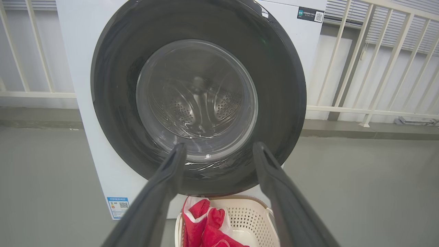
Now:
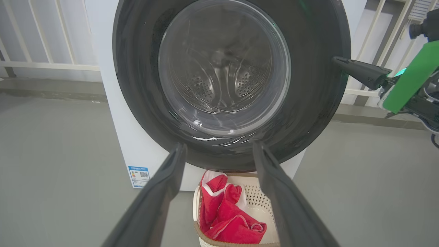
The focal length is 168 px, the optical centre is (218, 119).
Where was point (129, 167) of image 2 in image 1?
[107, 198]
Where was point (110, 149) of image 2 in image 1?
[87, 179]
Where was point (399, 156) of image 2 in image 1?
[374, 166]
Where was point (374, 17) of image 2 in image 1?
[336, 42]
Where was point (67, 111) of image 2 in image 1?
[42, 141]
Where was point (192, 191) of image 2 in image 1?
[174, 219]
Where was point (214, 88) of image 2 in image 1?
[194, 113]
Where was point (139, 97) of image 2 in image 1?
[117, 126]
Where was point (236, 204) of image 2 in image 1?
[220, 229]
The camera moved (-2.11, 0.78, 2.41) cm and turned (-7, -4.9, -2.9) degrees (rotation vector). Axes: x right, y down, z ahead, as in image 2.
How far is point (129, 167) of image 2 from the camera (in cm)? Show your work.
In image 1: (107, 198)
Lens distortion: small
Corrected for the turn = (107, 198) rotated by (7, 4.9, 2.9) degrees = (128, 166)
Parallax in x = 128 − 129 = -1 px, too small to triangulate
Depth ≈ 56.5 cm
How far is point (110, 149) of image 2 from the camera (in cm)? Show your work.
In image 1: (87, 179)
Lens distortion: small
Corrected for the turn = (87, 179) rotated by (7, 4.9, 2.9) degrees = (110, 148)
Parallax in y = 148 − 149 = -1 px, too small to triangulate
Depth ≈ 80.9 cm
